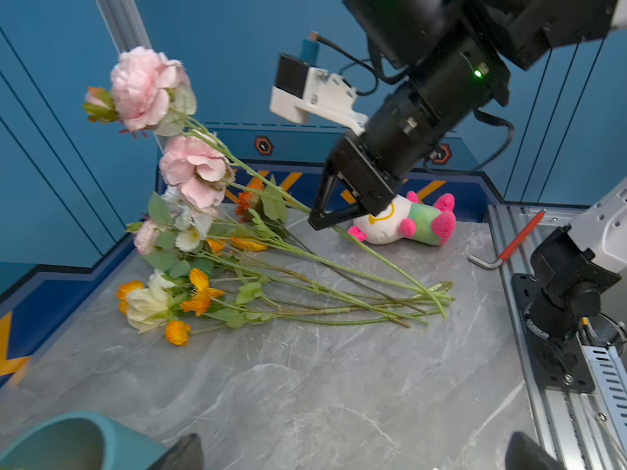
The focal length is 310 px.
Prompt: Which of the orange bloom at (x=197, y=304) or the blue vase has the larger y coordinate if y increases downward in the image?
Response: the blue vase

Prompt: Starting from the middle of the photo, should the arm slide left or right to avoid the orange bloom?
Response: right

Prompt: Would a depth camera at this viewpoint give the orange bloom a greater depth reading than the blue vase?
Response: yes

Prompt: If you covered the half of the photo that doesn't show the orange bloom, which half would stay visible, right or left?
Response: left

Prompt: When the blue vase is dragged toward the photo's centre, which side of it leads, left or right?
Response: right

